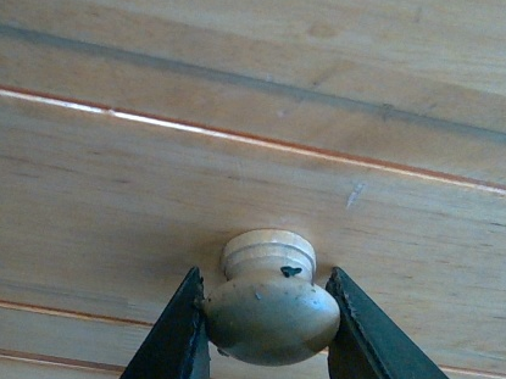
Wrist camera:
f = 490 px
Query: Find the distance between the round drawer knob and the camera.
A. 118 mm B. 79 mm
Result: B.
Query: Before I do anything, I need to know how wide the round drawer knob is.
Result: 19 mm
